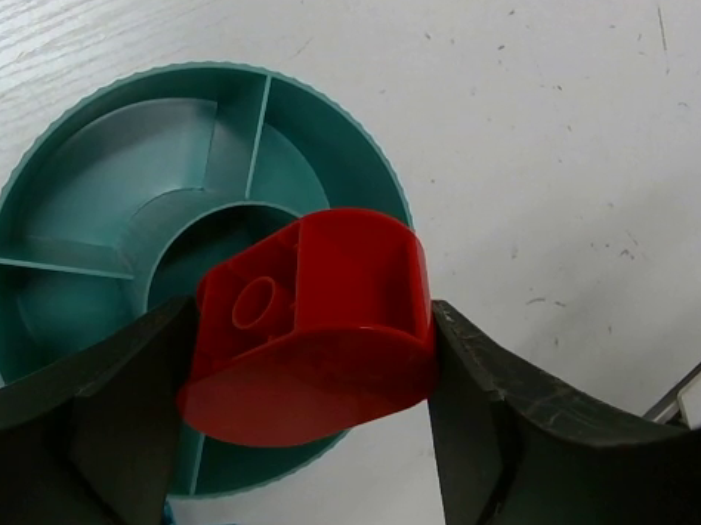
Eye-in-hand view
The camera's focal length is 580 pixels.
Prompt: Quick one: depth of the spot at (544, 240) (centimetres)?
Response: 38.3 cm

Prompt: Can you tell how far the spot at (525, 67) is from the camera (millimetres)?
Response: 356 mm

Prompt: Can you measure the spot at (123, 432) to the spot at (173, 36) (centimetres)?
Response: 22.0 cm

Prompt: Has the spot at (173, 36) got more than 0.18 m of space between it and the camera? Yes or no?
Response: yes

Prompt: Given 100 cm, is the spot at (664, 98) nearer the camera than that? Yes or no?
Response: yes

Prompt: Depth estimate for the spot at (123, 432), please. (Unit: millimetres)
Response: 95 mm

